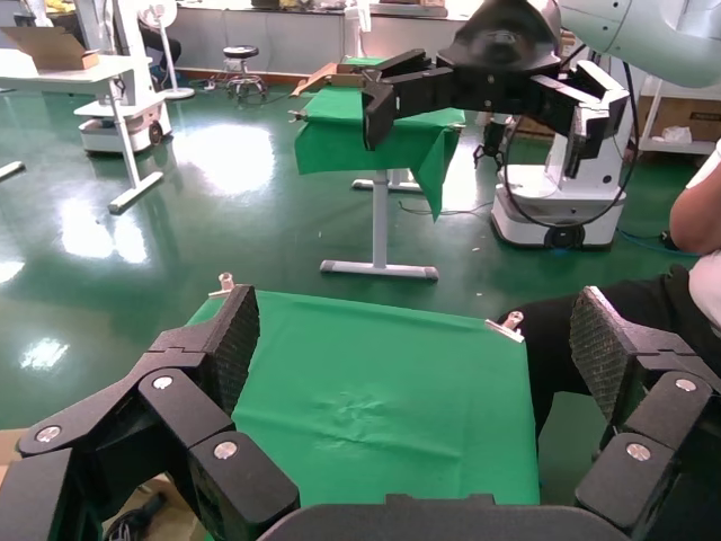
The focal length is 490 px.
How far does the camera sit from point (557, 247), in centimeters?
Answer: Roughly 271.9 cm from the viewpoint.
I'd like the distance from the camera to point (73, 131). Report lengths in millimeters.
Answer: Depth: 4345 mm.
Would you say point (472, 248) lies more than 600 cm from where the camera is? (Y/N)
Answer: N
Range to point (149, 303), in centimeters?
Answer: I'd estimate 239.1 cm.
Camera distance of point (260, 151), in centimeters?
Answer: Close to 406.3 cm.
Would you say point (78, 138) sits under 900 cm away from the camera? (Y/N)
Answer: Y
